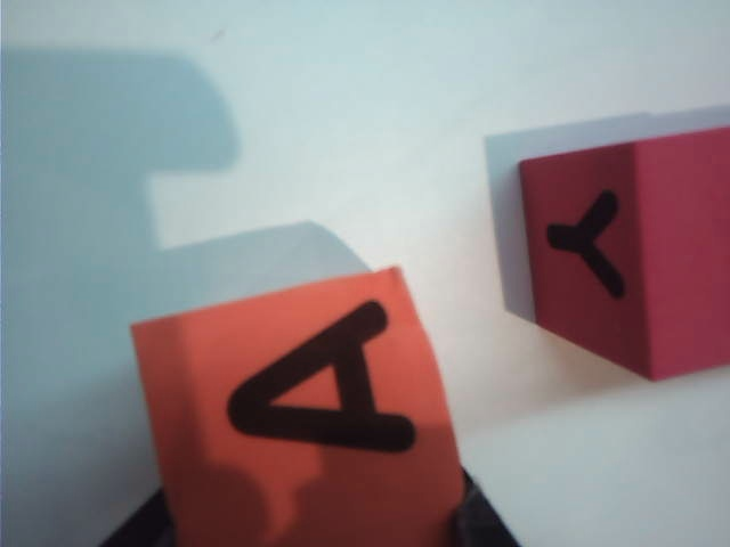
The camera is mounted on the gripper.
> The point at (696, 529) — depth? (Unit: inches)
6.9 inches.
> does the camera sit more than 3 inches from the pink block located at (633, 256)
Yep.
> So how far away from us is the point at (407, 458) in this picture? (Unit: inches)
3.5 inches.
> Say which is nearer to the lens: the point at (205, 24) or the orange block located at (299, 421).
The orange block located at (299, 421).
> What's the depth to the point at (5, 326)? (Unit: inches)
5.2 inches.
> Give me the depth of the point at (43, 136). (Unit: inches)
5.1 inches.
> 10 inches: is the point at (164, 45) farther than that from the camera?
Nope.
